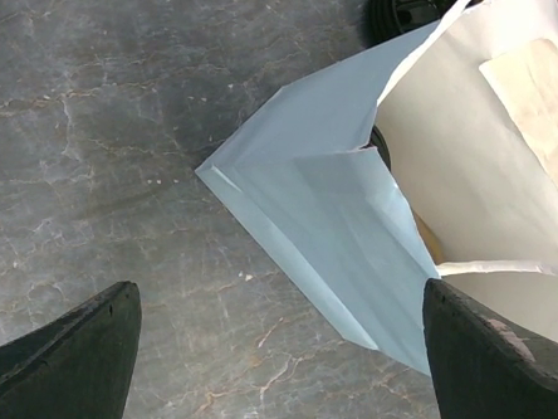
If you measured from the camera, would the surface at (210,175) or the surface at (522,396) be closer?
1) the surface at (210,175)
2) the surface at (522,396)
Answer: 2
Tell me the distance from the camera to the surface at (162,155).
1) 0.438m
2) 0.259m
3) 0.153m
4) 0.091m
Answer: 1
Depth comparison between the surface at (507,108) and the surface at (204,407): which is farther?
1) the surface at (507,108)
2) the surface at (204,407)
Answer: 2
